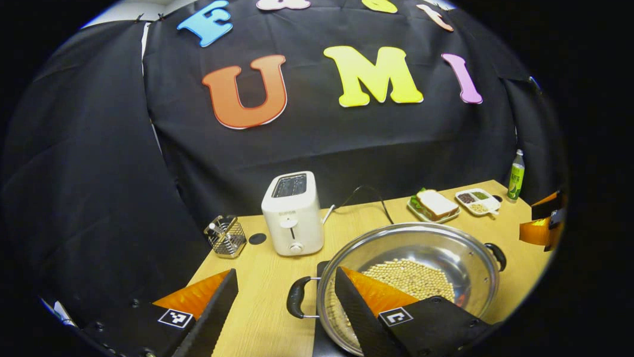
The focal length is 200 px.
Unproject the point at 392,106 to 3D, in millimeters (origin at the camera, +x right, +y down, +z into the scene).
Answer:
(289, -304, 633)

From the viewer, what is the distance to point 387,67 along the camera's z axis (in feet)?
1.94

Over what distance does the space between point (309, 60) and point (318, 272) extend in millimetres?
737

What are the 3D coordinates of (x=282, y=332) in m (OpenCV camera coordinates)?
(-0.046, 0.305, 0.227)

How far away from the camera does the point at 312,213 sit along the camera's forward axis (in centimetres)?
40.8

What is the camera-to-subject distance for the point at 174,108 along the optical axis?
55.0 centimetres

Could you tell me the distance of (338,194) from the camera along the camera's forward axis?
71.5cm

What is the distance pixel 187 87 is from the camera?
0.54m

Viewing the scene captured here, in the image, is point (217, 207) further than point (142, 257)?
Yes

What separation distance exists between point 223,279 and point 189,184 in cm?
70.2

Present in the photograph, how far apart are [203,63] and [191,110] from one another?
0.23 metres

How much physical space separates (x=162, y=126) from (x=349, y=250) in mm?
799

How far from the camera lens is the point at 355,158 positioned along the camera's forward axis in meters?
0.68

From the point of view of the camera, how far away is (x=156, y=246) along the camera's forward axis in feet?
1.51

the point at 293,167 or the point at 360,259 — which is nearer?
the point at 360,259

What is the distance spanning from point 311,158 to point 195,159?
1.461ft

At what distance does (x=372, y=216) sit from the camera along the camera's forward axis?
22.99 inches

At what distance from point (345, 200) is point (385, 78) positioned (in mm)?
562

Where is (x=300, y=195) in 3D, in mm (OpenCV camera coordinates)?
(-37, 44, 429)

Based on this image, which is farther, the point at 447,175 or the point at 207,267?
the point at 447,175

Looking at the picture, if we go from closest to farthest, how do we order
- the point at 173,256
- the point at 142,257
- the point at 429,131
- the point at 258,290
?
the point at 258,290, the point at 142,257, the point at 173,256, the point at 429,131

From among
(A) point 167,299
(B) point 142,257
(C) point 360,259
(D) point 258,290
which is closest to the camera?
(A) point 167,299

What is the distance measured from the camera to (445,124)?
2.143 ft
